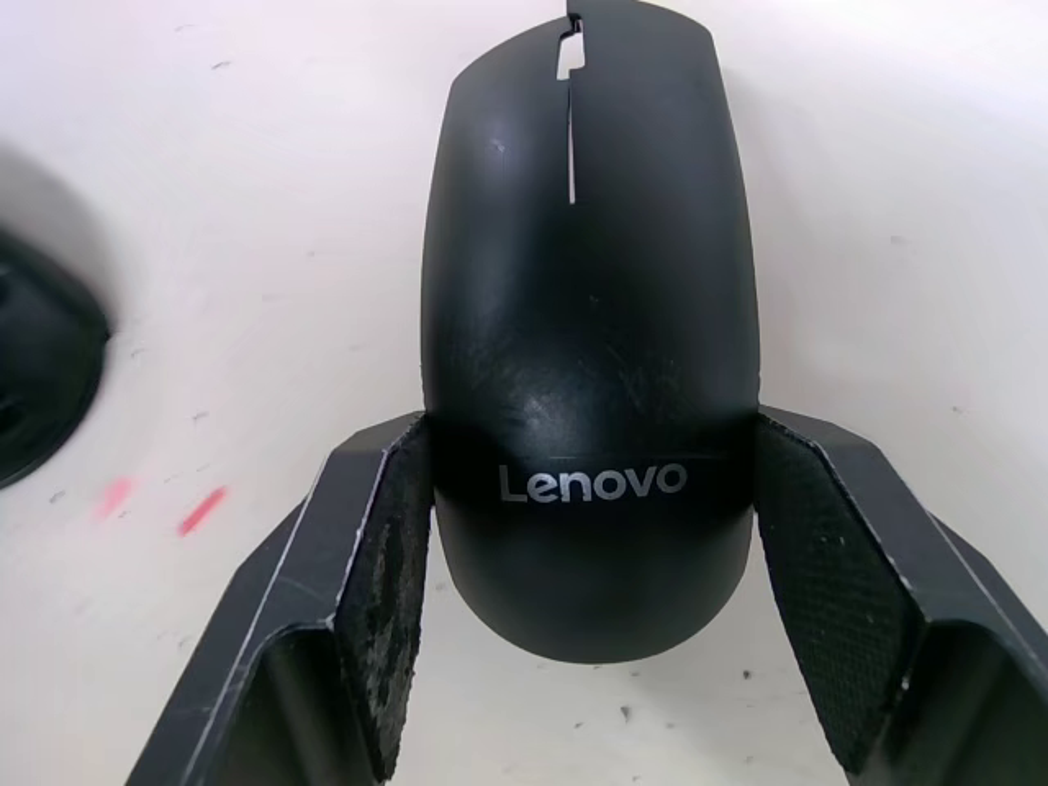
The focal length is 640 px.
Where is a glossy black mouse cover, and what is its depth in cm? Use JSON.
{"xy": [591, 352], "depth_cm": 8.5}
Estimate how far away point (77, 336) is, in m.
0.137
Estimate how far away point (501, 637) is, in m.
0.097
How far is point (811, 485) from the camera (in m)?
0.072
